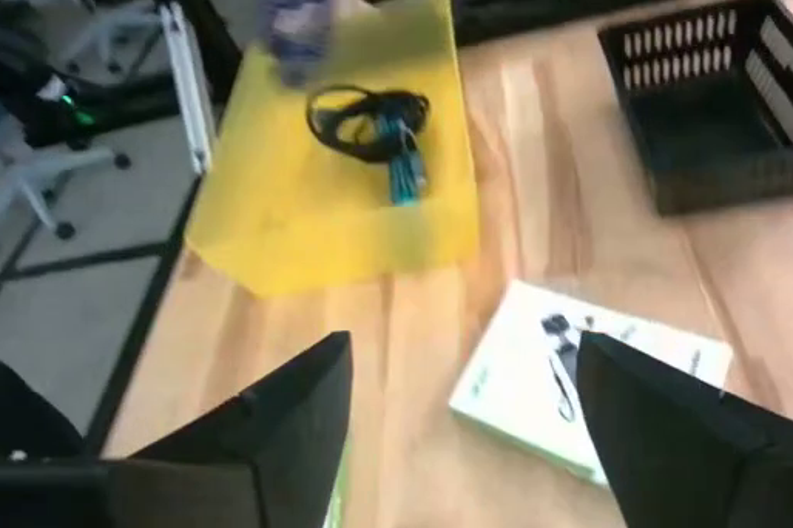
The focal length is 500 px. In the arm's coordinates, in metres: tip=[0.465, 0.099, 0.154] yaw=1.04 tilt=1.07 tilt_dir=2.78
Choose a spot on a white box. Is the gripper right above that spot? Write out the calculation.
White box: at (529, 368)
Going straight down, the gripper lands at: (556, 523)
Offset right in the picture ≈ 0.000 m
Offset up in the picture ≈ 0.069 m
Picture right, in the arm's axes = (cos(yaw), sin(yaw)) = (cos(1.04), sin(1.04)) = (0.506, 0.862)
Picture up, in the arm's axes = (-sin(yaw), cos(yaw)) = (-0.862, 0.506)
Move = offset right · picture right + offset up · picture up = 0.000 · (0.506, 0.862) + 0.069 · (-0.862, 0.506) = (-0.059, 0.035) m
Target = tip + move = (0.465, 0.099) + (-0.059, 0.035) = (0.406, 0.134) m
Length of the move = √((-0.059)² + 0.035²) = 0.069 m
Lined up (within 0.02 m)? 0.069 ≥ 0.02, so no
